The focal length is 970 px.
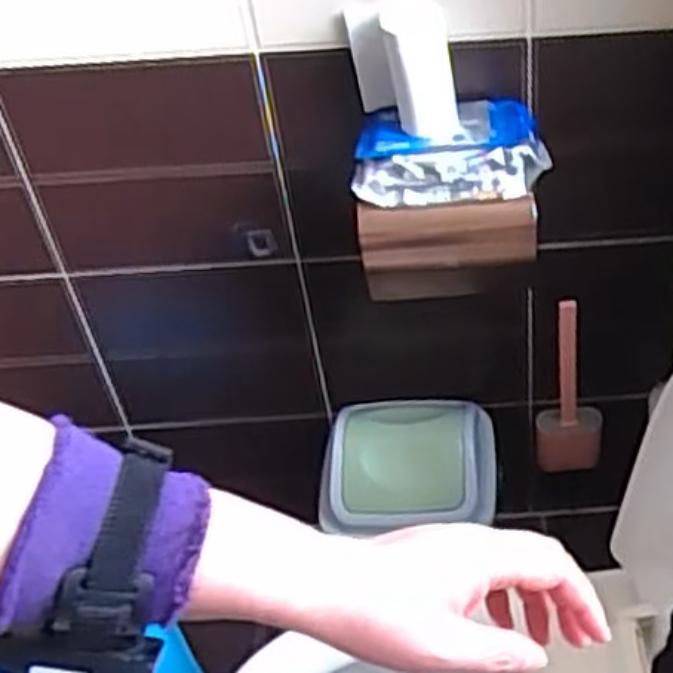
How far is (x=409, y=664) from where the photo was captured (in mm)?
445

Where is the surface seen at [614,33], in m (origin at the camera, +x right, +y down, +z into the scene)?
(0.305, -0.334, 1.014)

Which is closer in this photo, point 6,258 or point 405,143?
point 405,143

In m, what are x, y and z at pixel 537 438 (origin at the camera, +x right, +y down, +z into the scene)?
(0.306, 0.154, 1.456)

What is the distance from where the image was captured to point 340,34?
1028mm

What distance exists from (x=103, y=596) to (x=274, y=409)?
103.1cm

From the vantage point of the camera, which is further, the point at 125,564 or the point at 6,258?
the point at 6,258

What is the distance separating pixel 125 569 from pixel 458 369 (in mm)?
1040

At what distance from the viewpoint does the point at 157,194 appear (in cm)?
122.1

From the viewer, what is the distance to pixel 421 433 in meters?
1.34

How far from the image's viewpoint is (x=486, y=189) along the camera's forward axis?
1.06 m

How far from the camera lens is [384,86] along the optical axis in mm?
1069

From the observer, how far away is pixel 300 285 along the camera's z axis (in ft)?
4.26

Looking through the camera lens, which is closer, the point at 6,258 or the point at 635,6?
the point at 635,6

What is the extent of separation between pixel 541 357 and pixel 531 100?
40.2cm

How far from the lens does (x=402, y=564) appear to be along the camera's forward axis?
454 millimetres

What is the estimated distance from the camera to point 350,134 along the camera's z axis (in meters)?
1.15

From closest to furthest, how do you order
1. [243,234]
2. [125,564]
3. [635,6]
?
[125,564] → [635,6] → [243,234]

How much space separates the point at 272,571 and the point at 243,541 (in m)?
0.02

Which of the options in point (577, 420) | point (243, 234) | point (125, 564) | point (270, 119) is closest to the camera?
point (125, 564)

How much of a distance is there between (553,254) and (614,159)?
0.15 metres

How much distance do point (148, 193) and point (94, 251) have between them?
132mm

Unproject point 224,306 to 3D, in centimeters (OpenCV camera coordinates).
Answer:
(-14.8, -4.4, 134.6)
